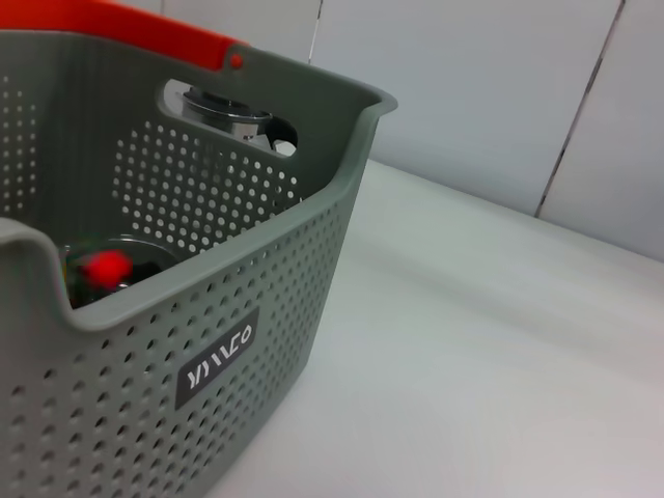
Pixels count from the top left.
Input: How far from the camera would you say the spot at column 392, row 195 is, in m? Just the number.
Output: 0.802
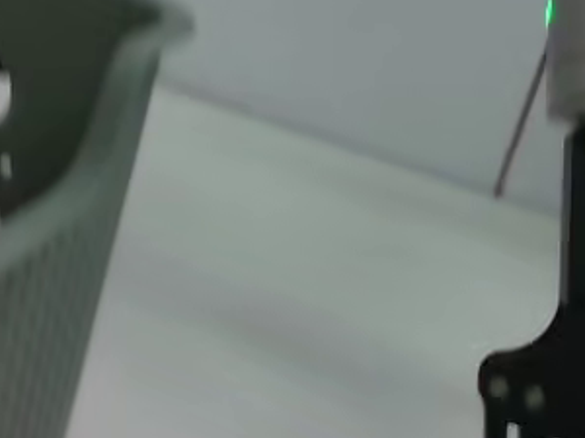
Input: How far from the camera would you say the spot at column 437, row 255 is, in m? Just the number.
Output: 0.733
